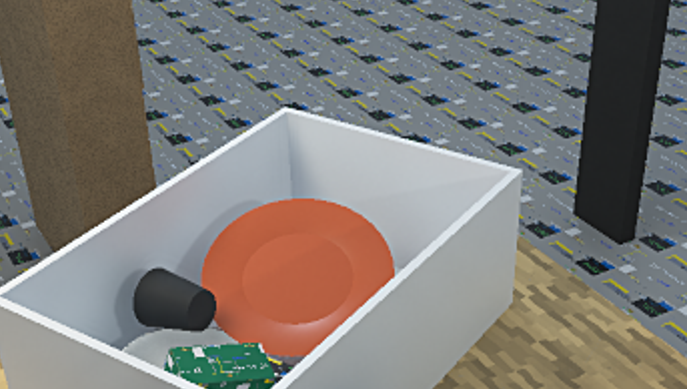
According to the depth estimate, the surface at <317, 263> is five feet from the camera.
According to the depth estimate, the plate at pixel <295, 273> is five feet from the camera.
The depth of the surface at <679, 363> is five feet.
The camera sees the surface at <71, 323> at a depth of five feet.
